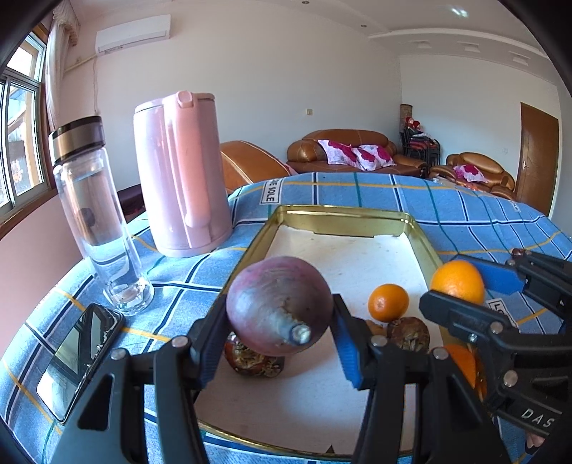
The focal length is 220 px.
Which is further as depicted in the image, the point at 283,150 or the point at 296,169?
the point at 283,150

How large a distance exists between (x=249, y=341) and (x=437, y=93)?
468.4 centimetres

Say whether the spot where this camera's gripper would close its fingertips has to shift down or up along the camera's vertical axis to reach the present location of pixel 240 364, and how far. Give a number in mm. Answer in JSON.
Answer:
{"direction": "down", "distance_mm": 43}

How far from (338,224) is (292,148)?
7.845 feet

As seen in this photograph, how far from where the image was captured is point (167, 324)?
18.7 centimetres

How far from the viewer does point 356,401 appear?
114 millimetres

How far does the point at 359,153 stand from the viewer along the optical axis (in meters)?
2.312

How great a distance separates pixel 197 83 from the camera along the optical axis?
1666 mm

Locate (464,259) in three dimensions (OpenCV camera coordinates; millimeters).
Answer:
(118, 10, 101)

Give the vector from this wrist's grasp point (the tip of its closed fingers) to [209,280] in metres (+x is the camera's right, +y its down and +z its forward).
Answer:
(-0.081, 0.007, 0.112)

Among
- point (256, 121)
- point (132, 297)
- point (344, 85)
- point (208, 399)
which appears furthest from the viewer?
point (344, 85)

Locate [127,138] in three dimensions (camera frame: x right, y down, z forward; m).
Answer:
(-1.480, -1.029, 1.553)

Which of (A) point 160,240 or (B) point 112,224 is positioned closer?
(B) point 112,224

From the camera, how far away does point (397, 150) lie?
3.164 m

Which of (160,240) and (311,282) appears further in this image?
(160,240)

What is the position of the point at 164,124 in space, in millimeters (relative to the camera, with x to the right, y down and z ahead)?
(-135, -140, 203)

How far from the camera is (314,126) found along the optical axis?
8.384ft

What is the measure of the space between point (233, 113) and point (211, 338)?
8.068ft

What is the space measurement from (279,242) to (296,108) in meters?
2.651

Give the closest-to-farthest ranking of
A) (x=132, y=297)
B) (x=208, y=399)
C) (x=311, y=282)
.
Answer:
(x=311, y=282)
(x=208, y=399)
(x=132, y=297)

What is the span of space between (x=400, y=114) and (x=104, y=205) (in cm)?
476.8

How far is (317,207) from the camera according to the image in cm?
29.9

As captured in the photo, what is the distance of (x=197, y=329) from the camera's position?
0.272ft

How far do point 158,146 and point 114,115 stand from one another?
215.1cm

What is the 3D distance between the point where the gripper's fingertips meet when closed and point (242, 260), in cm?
7.8

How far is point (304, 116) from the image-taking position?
2.426m

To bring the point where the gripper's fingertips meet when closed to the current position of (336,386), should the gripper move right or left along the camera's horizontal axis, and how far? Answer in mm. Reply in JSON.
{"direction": "right", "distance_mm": 40}
